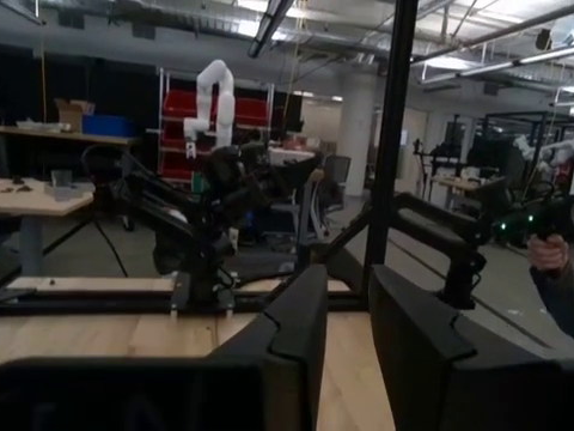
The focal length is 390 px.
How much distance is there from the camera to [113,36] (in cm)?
521.7

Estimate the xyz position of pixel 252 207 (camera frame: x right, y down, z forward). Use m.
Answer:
(-0.061, -0.014, 0.721)

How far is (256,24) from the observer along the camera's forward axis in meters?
5.16

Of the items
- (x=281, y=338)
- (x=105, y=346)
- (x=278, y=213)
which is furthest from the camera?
(x=278, y=213)

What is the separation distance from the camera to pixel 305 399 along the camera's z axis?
0.201 feet

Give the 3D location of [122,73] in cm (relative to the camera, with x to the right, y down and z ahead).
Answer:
(-209.0, -181.2, 513.7)

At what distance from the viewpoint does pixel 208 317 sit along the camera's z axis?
0.81 meters

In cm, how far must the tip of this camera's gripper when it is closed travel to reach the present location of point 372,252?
77.1

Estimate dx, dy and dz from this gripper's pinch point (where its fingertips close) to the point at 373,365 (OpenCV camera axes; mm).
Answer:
(134, 245, 561)

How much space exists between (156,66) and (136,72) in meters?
0.29

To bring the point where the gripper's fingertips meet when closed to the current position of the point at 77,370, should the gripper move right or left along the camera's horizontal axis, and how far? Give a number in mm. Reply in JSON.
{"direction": "left", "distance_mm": 39}

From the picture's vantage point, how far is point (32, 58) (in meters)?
5.01

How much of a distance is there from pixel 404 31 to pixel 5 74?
224.25 inches

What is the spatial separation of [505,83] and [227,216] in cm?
591.6

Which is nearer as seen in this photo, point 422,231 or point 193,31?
point 422,231

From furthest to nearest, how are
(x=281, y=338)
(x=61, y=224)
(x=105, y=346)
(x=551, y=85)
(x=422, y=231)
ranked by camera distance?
(x=551, y=85)
(x=61, y=224)
(x=422, y=231)
(x=105, y=346)
(x=281, y=338)

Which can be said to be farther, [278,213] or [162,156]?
[162,156]

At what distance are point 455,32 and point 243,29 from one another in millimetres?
2735

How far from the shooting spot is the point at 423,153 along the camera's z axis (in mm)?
5445

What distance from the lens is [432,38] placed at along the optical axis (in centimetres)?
501.4

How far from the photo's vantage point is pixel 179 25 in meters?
5.26

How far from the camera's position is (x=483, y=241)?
0.91 m

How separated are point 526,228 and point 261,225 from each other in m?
2.56

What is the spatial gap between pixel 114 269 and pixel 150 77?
2.85 m

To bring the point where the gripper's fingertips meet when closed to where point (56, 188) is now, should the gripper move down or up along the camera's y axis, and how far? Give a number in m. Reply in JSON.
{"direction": "up", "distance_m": 0.177}

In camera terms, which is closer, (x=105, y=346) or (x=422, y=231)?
(x=105, y=346)

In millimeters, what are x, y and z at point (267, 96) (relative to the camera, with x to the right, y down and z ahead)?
(-252, -1582, 5206)
